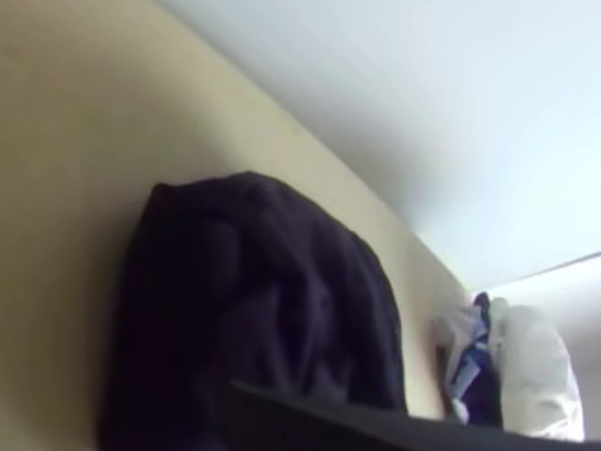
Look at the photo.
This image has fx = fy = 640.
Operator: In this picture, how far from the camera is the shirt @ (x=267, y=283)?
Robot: 37.9 centimeters
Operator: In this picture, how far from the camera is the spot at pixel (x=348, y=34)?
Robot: 72.3 centimeters
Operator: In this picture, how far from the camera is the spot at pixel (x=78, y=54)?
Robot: 41.1 centimeters
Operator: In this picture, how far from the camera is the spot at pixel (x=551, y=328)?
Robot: 89.7 centimeters
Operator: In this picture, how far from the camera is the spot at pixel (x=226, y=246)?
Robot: 36.8 centimeters
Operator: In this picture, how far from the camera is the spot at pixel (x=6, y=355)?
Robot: 29.4 centimeters
